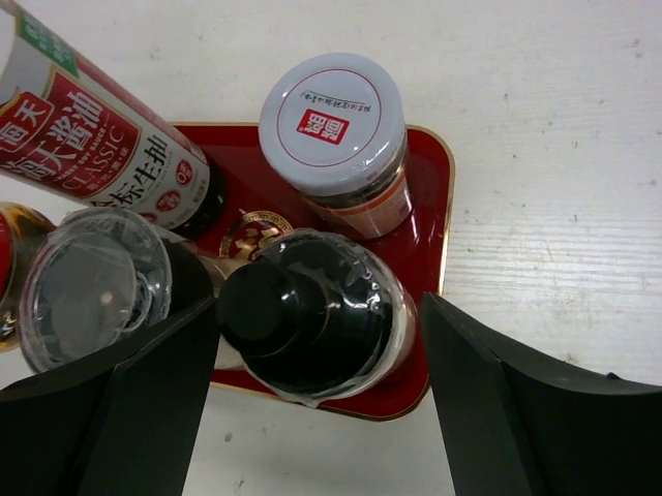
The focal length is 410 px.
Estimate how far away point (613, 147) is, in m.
0.229
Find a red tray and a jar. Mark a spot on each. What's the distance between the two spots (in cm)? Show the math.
Red tray: pixel (412, 250), depth ≈ 24.0 cm
Jar: pixel (332, 118), depth ≈ 16.5 cm
Offset in the image plane ≈ 7.1 cm
Depth offset = 24.0 - 16.5 = 7.5 cm
Total distance = sqrt(offset in the image plane^2 + depth offset^2) = sqrt(7.1^2 + 7.5^2) = 10.3 cm
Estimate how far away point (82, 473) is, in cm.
6.8
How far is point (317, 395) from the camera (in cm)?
12.6
